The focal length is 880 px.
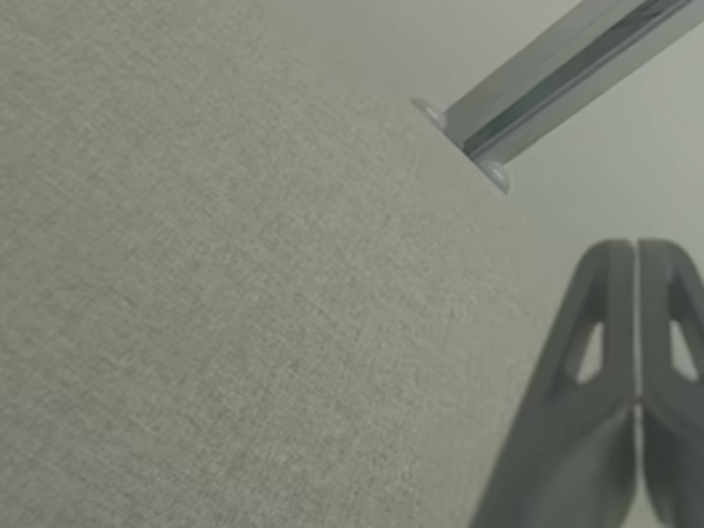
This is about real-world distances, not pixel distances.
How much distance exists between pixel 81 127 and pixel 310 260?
76 millimetres

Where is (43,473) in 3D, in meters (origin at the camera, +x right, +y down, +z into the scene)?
(-0.061, 0.043, 0.212)

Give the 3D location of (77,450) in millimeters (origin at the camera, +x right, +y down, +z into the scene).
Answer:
(-56, 40, 219)

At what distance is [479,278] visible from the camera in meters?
0.376

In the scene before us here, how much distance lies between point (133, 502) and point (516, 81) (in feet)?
1.824

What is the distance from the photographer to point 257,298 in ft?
0.918

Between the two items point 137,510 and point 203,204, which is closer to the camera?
point 137,510

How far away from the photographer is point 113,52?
29.9 centimetres

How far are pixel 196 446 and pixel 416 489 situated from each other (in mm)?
71

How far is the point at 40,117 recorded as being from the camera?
26.5cm

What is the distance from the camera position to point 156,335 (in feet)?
0.816

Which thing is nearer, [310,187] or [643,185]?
[310,187]

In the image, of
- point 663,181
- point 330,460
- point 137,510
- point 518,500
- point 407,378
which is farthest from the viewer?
point 663,181

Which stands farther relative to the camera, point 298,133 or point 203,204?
point 298,133

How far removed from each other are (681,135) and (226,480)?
1.863ft

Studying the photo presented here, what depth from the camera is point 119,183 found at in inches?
10.60

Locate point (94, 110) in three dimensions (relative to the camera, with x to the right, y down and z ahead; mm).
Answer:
(-70, -44, 279)

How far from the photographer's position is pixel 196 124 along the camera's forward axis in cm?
30.5

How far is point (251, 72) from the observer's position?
1.139 feet

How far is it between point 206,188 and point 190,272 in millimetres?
35

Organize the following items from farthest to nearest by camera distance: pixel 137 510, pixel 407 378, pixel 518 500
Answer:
pixel 407 378 > pixel 137 510 > pixel 518 500

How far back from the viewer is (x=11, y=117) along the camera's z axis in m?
0.258

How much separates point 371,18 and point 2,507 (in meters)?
0.566
